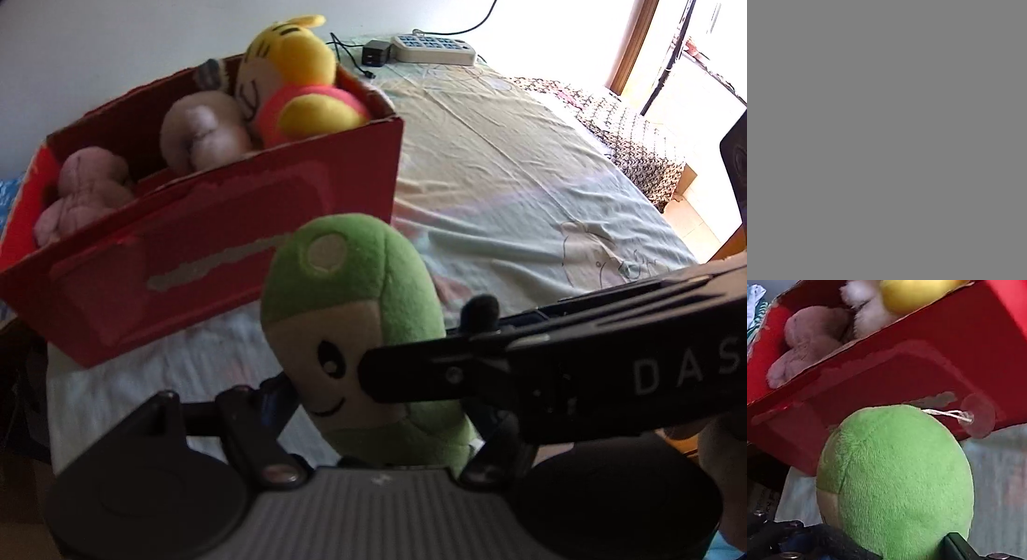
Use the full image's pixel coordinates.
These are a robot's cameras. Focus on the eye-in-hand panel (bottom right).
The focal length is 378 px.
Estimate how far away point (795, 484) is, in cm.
44.4
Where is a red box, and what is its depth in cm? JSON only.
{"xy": [944, 357], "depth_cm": 22.3}
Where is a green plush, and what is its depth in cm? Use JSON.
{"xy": [896, 508], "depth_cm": 13.6}
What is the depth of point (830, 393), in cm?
27.2
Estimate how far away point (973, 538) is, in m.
0.259
